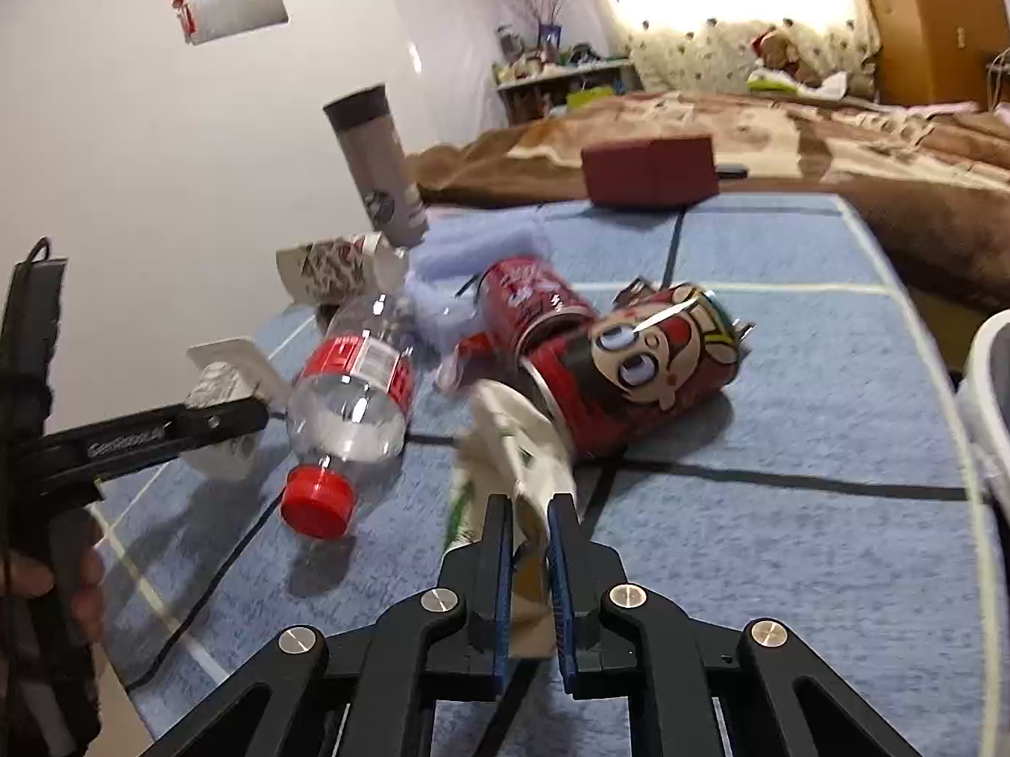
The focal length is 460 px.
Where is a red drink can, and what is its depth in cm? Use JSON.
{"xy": [617, 377], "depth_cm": 16.3}
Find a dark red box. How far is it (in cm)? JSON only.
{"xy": [654, 172], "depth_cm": 35.7}
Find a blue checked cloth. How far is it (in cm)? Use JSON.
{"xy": [816, 499], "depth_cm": 14.2}
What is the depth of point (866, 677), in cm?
8.7
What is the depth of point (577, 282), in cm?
31.8
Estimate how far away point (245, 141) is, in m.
1.00
